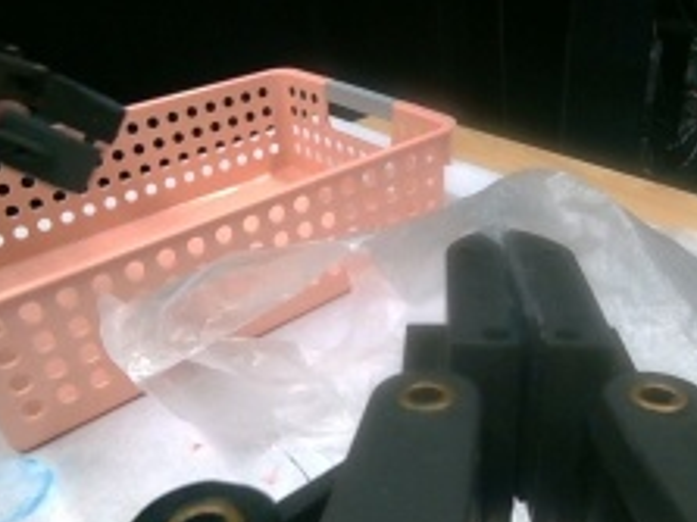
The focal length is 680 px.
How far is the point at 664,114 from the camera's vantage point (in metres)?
1.800

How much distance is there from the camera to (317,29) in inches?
56.44

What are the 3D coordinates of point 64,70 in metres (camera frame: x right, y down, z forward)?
(-0.437, -0.298, 1.139)

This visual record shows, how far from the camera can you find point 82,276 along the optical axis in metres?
0.311

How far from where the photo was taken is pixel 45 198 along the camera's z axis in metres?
0.494

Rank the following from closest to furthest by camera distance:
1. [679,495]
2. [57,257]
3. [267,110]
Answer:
[679,495] < [57,257] < [267,110]

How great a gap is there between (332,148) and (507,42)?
44.10 inches

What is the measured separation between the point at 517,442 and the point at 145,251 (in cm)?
26.9

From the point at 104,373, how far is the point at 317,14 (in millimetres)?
1220

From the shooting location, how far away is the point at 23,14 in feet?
3.533

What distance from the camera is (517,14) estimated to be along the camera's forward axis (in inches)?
57.29

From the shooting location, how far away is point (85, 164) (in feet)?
0.999

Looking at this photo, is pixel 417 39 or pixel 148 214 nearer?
pixel 148 214

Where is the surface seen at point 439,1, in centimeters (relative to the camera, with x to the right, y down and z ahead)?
(20.1, -56.6, 147.2)

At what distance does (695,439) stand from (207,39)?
132.5cm

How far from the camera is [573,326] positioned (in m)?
0.079
